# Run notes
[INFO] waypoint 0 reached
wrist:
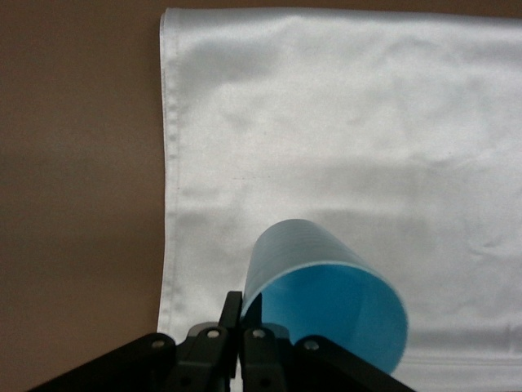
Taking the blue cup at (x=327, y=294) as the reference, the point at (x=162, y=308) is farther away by 8.8 centimetres.
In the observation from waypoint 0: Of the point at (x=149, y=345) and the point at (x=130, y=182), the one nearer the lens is the point at (x=149, y=345).
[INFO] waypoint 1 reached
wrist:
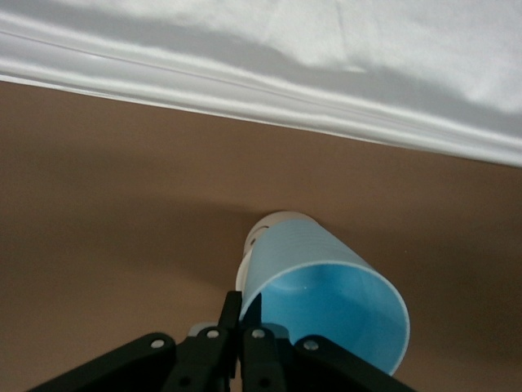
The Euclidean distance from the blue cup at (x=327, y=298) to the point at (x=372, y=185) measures 15.5 centimetres.
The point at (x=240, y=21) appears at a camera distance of 28.2 centimetres.
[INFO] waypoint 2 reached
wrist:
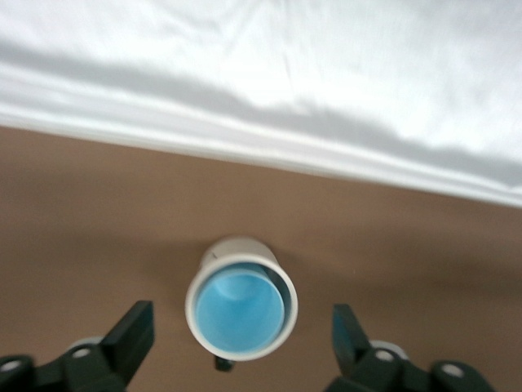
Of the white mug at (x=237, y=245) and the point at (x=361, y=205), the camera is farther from the point at (x=361, y=205).
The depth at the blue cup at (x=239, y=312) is 31.0 centimetres.
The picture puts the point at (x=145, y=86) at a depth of 30.5 centimetres.
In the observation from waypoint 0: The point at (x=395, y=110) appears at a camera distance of 29.0 centimetres.
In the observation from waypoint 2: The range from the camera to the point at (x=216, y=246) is 32.6 centimetres.
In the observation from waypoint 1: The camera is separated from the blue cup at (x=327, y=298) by 20.0 centimetres.
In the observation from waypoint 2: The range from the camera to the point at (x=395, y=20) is 32.3 centimetres.
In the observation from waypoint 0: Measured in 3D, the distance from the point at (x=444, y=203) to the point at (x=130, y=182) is 29.7 centimetres.
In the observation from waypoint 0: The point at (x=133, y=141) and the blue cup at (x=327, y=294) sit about 21.1 centimetres from each other.
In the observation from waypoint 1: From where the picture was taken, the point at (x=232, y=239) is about 32.4 centimetres away.
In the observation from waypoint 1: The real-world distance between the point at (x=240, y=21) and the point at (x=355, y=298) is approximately 25.0 centimetres.
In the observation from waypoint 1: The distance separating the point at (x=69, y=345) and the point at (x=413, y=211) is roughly 39.5 centimetres.
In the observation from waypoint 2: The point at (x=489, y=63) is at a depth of 33.8 centimetres.
